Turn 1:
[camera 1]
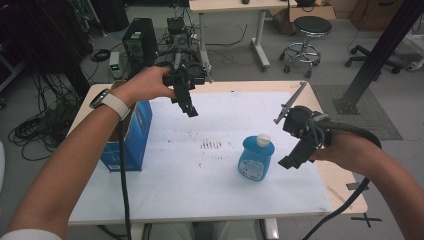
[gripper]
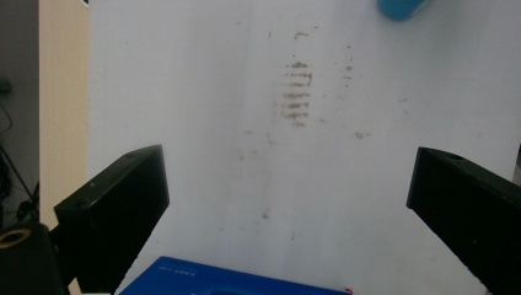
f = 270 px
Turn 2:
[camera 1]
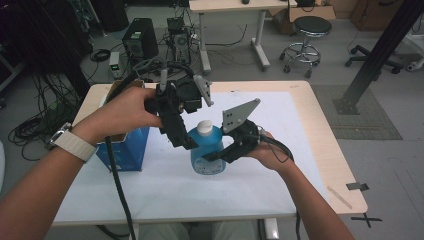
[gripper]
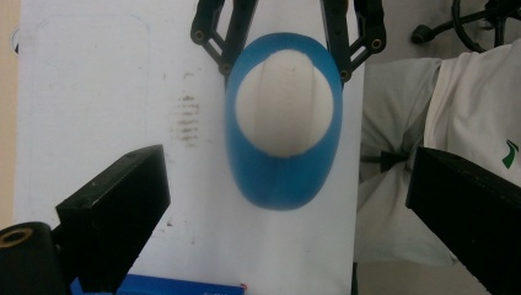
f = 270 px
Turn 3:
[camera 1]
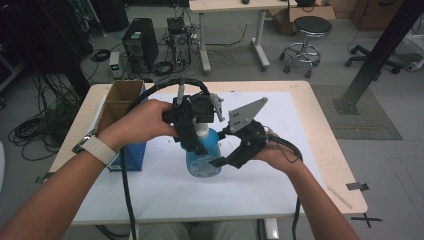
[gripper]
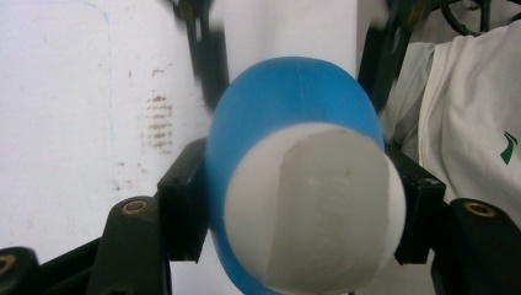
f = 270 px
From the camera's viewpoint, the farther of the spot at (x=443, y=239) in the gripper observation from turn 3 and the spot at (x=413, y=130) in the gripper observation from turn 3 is the spot at (x=413, y=130) in the gripper observation from turn 3.
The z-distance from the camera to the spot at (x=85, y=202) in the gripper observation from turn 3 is 0.34m.
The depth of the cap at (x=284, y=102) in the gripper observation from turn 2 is 0.08m.
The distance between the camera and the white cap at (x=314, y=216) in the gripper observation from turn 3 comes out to 0.06m.
